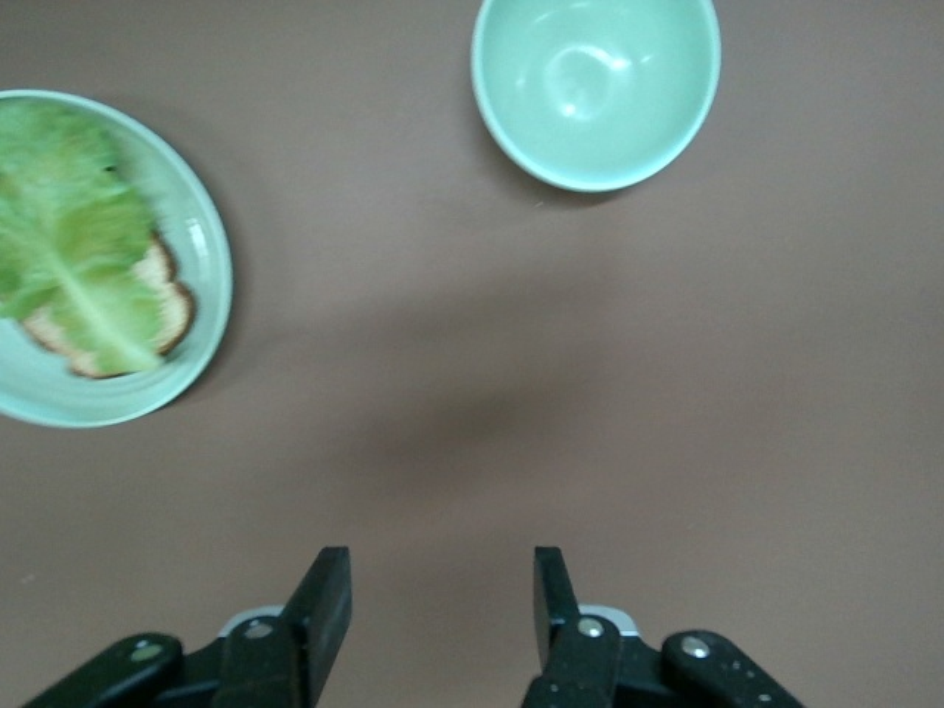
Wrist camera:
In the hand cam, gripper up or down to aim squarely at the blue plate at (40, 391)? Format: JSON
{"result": "up"}
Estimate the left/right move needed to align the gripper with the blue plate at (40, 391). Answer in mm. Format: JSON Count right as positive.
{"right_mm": -273}
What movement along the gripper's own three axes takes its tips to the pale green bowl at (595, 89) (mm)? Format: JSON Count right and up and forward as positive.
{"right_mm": 83, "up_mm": 212, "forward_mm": 206}
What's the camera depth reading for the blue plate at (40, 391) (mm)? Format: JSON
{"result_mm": 367}
